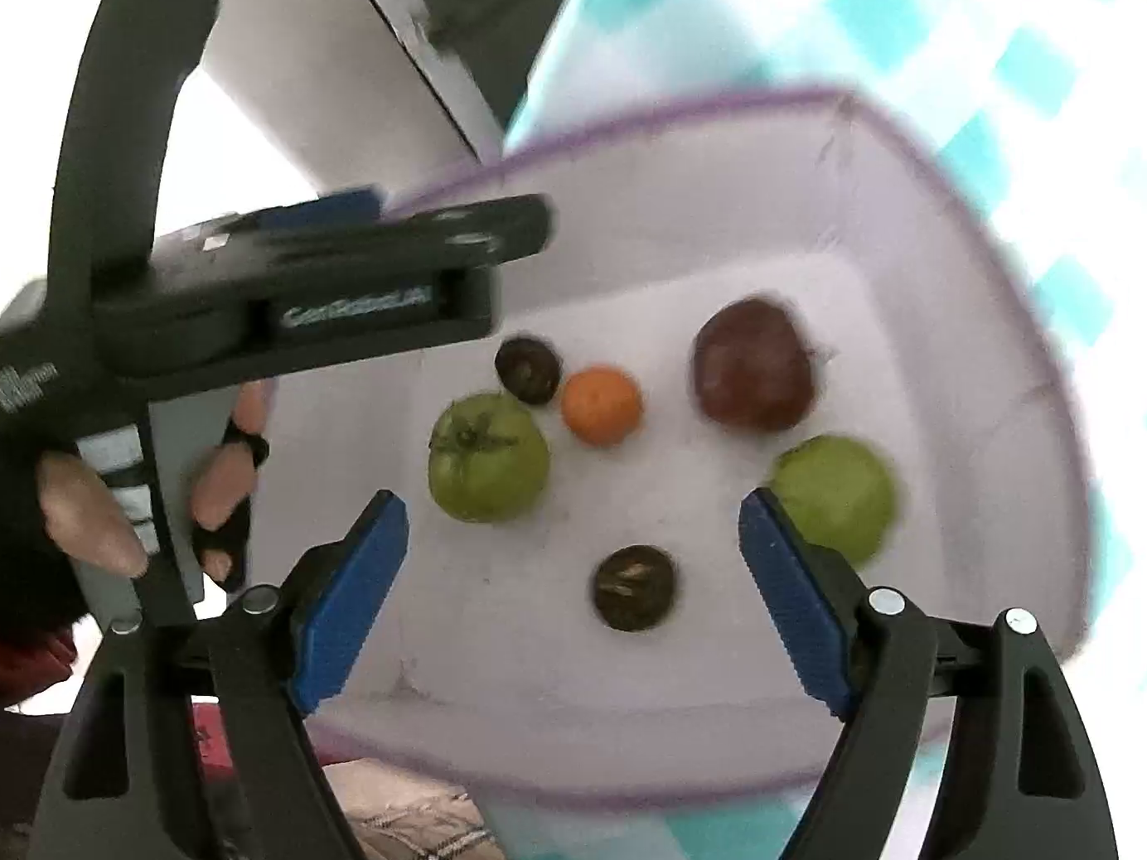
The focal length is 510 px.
Question: Interpolating halfway from the large dark red-brown fruit at pixel (752, 374) toward the green tomato at pixel (490, 461), is the new point to the right or left of where you started?
Answer: left

Question: Interpolating halfway from the large dark red-brown fruit at pixel (752, 374) toward the green tomato at pixel (490, 461), is the new point to the left or right of where you started?
Answer: left

